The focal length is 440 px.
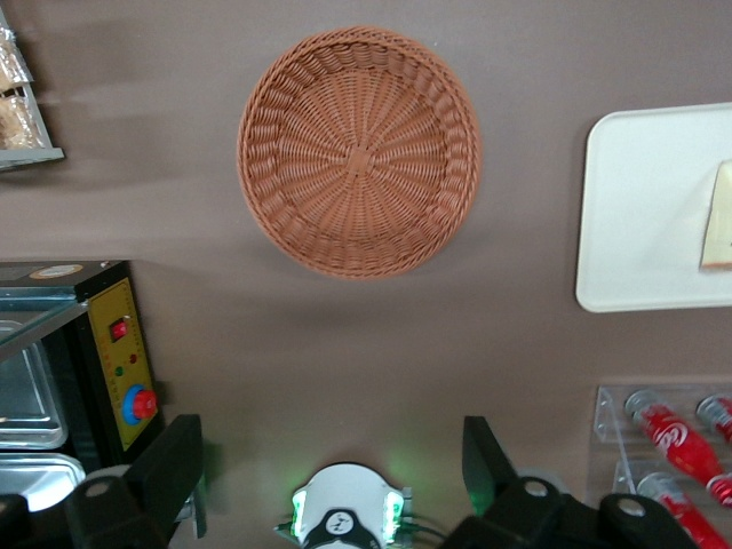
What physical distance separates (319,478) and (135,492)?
66.7cm

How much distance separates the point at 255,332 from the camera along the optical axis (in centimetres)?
67.1

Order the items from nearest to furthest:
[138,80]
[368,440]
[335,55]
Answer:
[335,55], [138,80], [368,440]

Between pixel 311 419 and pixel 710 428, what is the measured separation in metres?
0.612

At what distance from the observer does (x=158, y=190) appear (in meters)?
0.608

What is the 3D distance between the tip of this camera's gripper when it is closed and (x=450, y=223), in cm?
42.1

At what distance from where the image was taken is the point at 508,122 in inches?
21.97

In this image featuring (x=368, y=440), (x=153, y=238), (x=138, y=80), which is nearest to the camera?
(x=138, y=80)

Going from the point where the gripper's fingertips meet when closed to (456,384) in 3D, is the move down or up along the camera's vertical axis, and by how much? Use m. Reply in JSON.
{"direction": "down", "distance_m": 0.108}

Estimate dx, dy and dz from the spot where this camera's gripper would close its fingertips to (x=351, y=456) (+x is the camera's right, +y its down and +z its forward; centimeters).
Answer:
(-1.7, 24.2, 57.4)

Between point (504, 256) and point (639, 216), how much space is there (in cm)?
18.2

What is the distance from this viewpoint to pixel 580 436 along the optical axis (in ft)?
2.307

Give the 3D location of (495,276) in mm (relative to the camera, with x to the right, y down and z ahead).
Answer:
(178, -6, 624)

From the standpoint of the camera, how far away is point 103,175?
1.985 ft

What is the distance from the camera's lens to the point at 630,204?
58.1 cm

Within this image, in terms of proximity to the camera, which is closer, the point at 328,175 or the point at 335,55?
the point at 335,55

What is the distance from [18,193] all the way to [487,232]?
2.152 feet

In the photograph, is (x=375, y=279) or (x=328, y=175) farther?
(x=375, y=279)

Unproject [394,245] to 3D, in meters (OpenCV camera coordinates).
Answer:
(0.033, -0.046, 0.587)

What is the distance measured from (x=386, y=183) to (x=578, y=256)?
28.3cm

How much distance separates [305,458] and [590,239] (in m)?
0.558

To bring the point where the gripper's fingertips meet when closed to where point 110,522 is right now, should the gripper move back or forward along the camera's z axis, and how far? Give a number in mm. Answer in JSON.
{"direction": "back", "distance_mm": 71}

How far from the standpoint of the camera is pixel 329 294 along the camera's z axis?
64.5cm

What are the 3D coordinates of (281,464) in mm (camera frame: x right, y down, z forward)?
(-148, 313, 750)

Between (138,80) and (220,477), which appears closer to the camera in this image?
(138,80)

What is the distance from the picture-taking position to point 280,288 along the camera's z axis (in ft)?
2.121

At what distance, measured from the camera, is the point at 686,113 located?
543 millimetres
